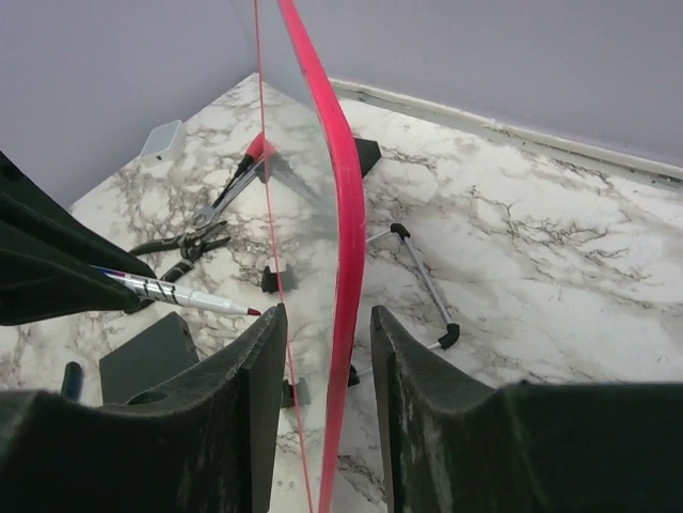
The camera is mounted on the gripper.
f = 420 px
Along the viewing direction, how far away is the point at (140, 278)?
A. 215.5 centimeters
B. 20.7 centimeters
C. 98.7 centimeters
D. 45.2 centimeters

B

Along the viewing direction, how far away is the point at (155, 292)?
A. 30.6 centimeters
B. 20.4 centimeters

B

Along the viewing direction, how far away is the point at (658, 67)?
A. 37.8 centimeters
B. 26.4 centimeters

A

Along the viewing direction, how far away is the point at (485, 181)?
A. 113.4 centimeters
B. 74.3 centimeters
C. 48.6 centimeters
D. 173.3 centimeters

C

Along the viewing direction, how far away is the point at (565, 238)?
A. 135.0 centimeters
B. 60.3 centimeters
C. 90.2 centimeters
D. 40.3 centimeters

D

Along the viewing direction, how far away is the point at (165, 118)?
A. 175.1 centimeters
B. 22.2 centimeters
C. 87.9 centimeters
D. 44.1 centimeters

C

